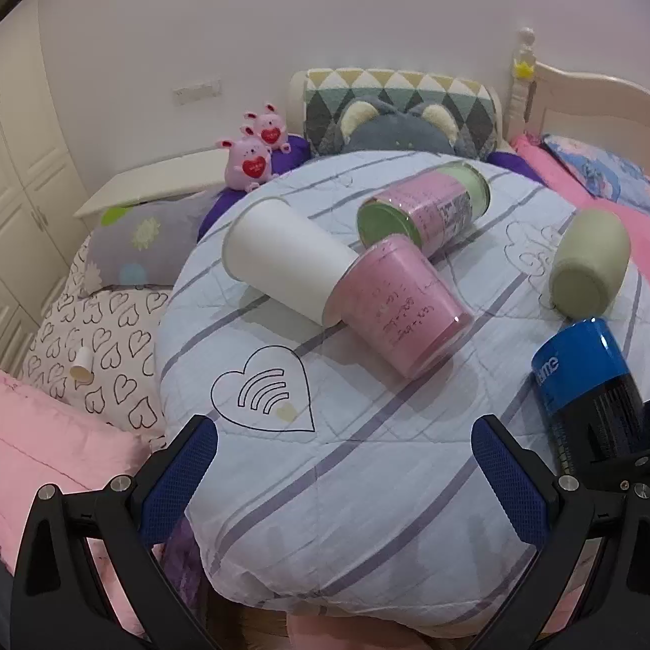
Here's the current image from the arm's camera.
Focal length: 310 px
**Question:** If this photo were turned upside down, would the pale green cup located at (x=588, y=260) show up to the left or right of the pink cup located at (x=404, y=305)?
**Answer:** left

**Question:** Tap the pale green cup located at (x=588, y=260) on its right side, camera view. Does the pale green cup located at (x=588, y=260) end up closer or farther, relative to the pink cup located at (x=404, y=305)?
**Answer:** closer

